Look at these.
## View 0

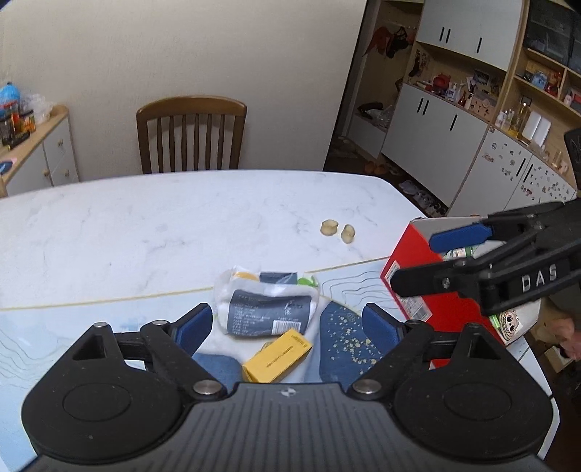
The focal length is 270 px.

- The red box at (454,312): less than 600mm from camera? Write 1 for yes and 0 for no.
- 1
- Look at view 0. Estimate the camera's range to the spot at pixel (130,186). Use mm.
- 465mm
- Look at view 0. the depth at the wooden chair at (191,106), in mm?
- 940mm
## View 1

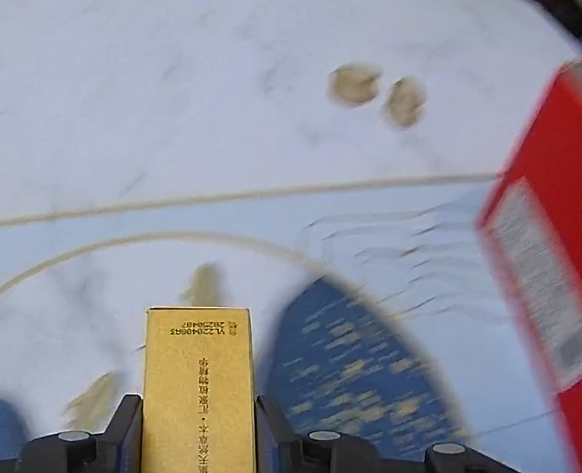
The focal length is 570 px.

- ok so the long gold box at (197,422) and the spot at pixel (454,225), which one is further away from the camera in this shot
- The spot at pixel (454,225)
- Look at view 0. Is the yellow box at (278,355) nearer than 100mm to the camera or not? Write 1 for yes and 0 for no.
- 0
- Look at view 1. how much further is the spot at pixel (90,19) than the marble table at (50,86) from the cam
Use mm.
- 55mm
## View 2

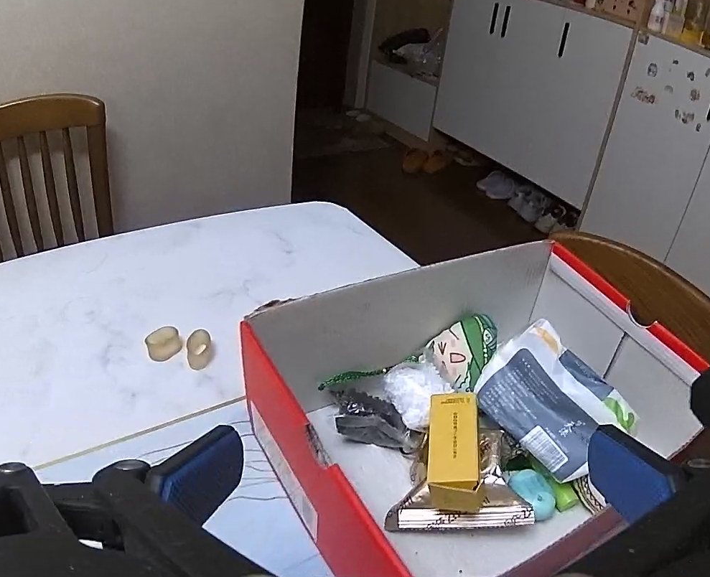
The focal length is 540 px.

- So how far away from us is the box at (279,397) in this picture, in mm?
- 294mm
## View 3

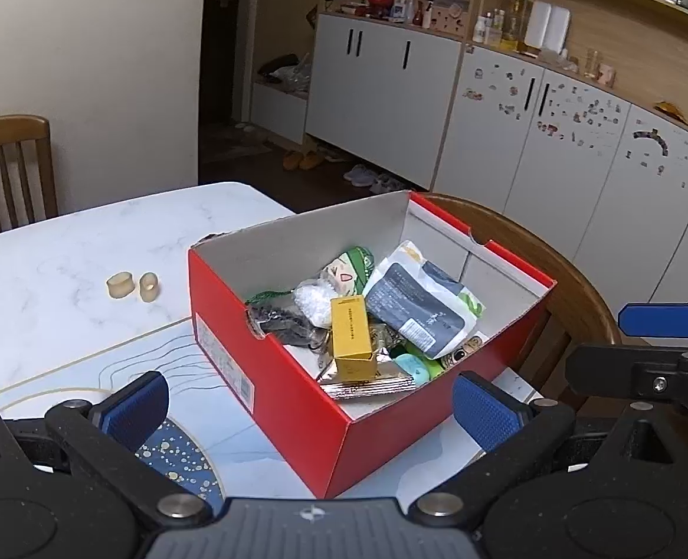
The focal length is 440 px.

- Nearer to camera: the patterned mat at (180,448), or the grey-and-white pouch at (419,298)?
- The patterned mat
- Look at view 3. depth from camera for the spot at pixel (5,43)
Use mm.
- 765mm
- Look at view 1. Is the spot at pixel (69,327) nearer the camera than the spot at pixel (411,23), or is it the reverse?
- The spot at pixel (69,327)
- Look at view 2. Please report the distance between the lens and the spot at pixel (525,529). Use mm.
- 334mm
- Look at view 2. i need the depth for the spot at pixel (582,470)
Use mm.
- 327mm
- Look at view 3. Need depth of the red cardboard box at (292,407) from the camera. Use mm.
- 286mm
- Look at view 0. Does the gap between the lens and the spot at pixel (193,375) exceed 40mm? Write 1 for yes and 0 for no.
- 1
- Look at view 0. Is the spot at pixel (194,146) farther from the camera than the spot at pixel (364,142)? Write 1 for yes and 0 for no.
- 0
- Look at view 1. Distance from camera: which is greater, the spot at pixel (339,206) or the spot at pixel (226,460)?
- The spot at pixel (339,206)
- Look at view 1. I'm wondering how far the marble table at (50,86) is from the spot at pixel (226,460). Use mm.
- 288mm
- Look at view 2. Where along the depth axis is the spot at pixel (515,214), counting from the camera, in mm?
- 2414mm
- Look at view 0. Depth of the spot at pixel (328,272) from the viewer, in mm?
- 397mm
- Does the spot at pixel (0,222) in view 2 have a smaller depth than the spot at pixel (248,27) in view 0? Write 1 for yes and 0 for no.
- 0
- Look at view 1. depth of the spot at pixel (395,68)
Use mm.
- 403mm
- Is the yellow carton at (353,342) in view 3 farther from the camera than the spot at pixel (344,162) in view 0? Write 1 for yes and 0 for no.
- 0
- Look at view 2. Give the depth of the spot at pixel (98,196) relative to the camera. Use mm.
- 1108mm
